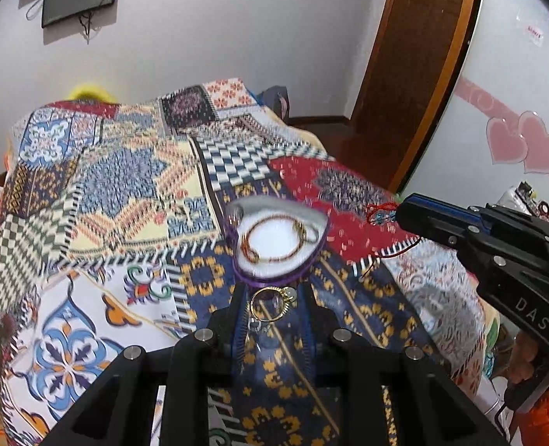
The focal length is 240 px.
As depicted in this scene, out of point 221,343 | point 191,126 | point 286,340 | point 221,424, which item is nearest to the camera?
point 221,343

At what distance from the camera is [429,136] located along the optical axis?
0.928m

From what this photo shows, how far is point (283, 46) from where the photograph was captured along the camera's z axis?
4.160 feet

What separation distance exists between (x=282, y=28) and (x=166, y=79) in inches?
31.11

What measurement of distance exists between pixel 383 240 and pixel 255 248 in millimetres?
144

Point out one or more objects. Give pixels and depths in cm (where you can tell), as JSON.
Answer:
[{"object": "patchwork bedspread", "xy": [118, 196], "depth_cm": 23.5}, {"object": "red cord", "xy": [380, 212]}, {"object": "purple heart-shaped box", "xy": [278, 240], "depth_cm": 21.3}, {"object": "wooden door", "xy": [410, 76], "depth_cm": 132.5}]

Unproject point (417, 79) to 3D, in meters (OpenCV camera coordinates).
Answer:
(1.040, -1.055, 1.284)

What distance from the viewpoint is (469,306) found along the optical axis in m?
0.194

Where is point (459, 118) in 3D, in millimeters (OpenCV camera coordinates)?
(833, -479, 758)

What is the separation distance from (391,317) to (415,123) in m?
1.770

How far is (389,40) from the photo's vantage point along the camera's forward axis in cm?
132.8

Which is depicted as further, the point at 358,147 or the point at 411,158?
the point at 358,147

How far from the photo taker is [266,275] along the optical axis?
0.180 meters

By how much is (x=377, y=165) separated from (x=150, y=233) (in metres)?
1.792

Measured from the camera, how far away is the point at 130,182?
0.250m

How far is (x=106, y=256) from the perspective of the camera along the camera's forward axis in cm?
18.5

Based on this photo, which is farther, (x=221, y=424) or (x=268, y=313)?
(x=268, y=313)

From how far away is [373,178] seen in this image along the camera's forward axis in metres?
1.573
